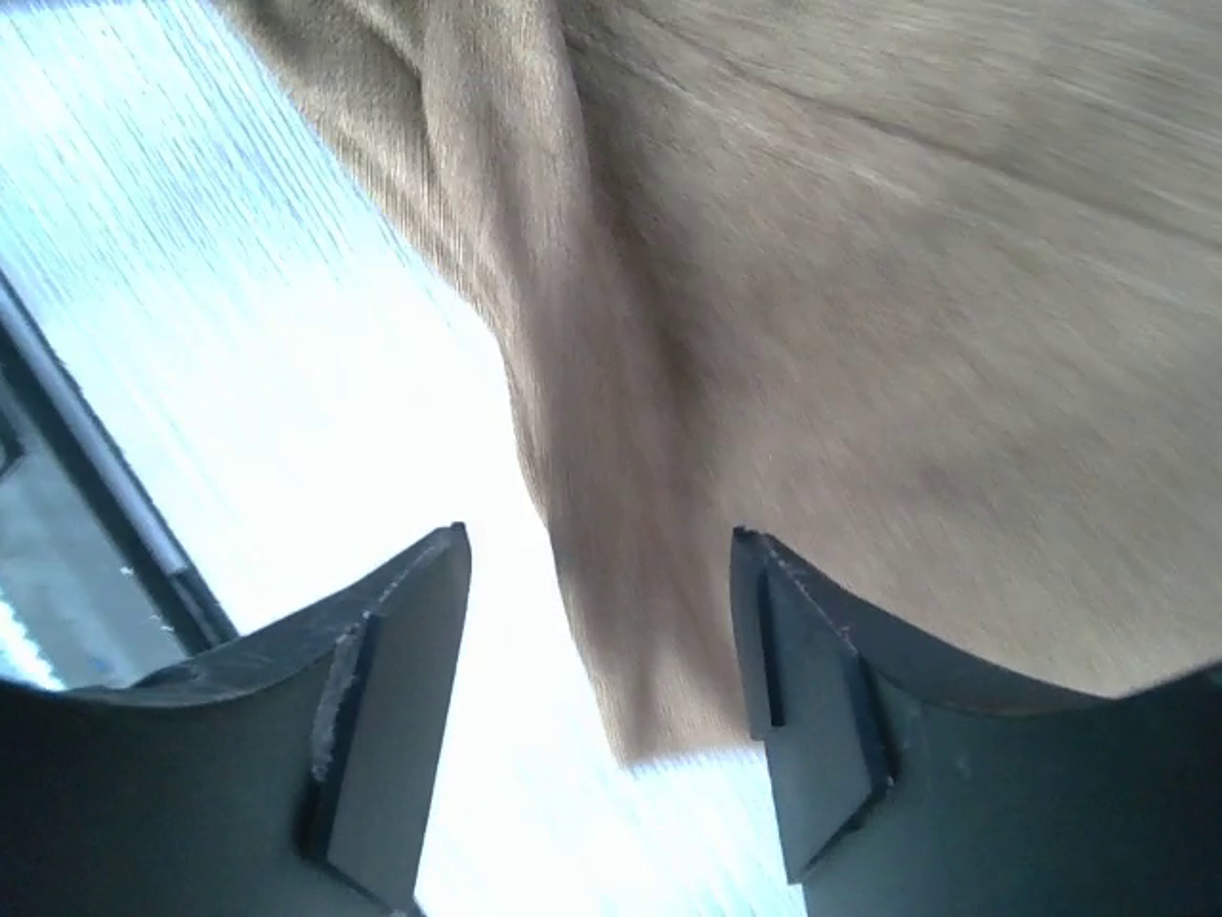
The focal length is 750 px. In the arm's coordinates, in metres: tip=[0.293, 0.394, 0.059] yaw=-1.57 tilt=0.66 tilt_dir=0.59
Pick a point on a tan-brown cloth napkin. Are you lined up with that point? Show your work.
Tan-brown cloth napkin: at (850, 277)
Going straight down, the gripper lands at: (662, 486)
Gap right in the image: about 0.038 m
Gap up in the image: about 0.051 m
Image right, in the arm's axes = (cos(yaw), sin(yaw)) = (cos(-1.57), sin(-1.57)) = (0.001, -1.000)
Image up, in the arm's axes = (-sin(yaw), cos(yaw)) = (1.000, 0.001)
Move = gap right * image right + gap up * image up = 0.038 * (0.001, -1.000) + 0.051 * (1.000, 0.001) = (0.051, -0.038) m
Target = tip + move = (0.293, 0.394) + (0.051, -0.038) = (0.344, 0.356) m
Distance to move = sqrt(0.051^2 + (-0.038)^2) = 0.064 m
Lined up (within 0.02 m)? 0.064 >= 0.02, so no
